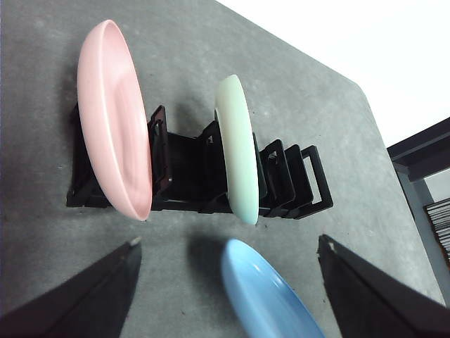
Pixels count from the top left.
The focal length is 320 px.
[request] Which side of the fingers is the pink plate at column 110, row 160 on, and how far over? No need to be exact.
[reply] Left by 0.09 m
[request] Tell me the along-axis distance from the gripper's tips to the pink plate at column 110, row 160. No need to be exact.
[reply] 0.13 m
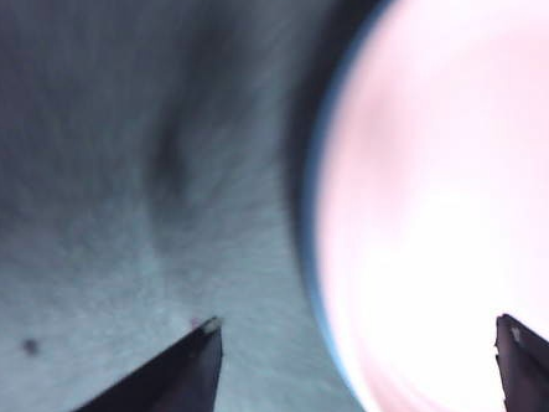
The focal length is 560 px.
[request] Which side of the fingers is the pink plate at column 528, row 145 on, and how far over? No need to be exact.
[reply] Right by 0.06 m
[request] Tell me the along-axis distance from the gripper's tips to the pink plate at column 528, row 145. No need to be exact.
[reply] 0.11 m
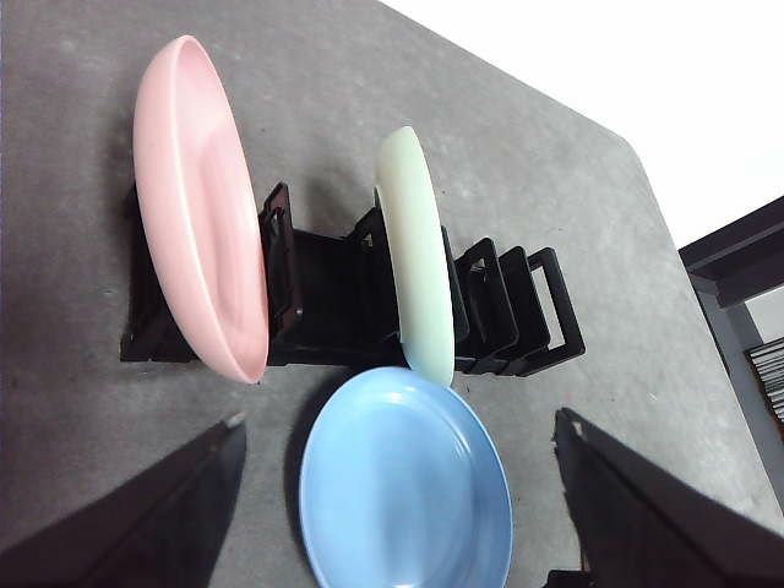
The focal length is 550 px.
[request] Which side of the fingers is the pink plate at column 218, row 256 on, and how far over? No need to be exact.
[reply] Left by 0.13 m
[request] Tell me the along-axis distance from the gripper's tips to the pink plate at column 218, row 256. No need to be exact.
[reply] 0.28 m
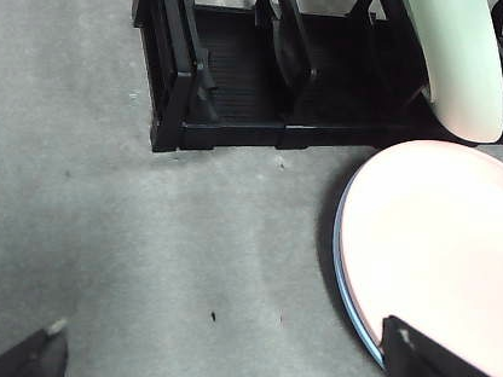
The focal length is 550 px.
[request] Which side of the fingers is the pink plate at column 456, row 248 on, and how far over? No need to be exact.
[reply] Right by 0.16 m
[request] Tell me the along-axis distance from the gripper's tips to the pink plate at column 456, row 248. No need to be exact.
[reply] 0.25 m
